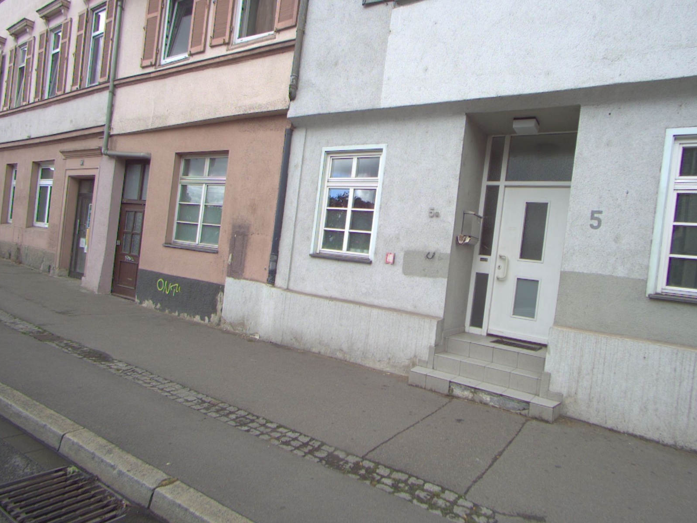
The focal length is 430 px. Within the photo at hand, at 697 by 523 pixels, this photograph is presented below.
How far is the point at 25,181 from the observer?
13.4m

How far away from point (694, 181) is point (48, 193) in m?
14.8

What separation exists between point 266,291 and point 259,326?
581 mm

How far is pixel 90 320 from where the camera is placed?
7.45 m

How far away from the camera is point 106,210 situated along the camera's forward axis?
10.3 metres

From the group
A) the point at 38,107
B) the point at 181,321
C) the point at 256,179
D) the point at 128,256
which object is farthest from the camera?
the point at 38,107

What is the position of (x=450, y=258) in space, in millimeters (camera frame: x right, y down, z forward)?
(1334, -35, 5547)

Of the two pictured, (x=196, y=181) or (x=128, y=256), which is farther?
(x=128, y=256)

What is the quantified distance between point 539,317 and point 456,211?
72.2 inches

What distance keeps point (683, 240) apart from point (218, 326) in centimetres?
694

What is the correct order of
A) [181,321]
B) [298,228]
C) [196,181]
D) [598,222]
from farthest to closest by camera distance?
[196,181] > [181,321] > [298,228] > [598,222]

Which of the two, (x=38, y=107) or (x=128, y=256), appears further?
(x=38, y=107)

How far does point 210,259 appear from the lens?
26.7 feet

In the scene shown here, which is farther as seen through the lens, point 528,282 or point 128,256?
point 128,256

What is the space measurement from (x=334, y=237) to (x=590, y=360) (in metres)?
4.13

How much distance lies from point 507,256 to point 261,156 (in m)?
4.41

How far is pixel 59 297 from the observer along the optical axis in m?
9.16

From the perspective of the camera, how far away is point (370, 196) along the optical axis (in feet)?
22.1

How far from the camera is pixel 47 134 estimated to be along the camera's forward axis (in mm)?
12646

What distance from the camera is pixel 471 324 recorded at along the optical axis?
6195mm

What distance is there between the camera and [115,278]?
1036 centimetres

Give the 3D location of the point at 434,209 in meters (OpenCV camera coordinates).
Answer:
(1.16, -0.66, 5.70)

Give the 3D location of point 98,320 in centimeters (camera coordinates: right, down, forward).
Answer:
(-420, 97, 751)
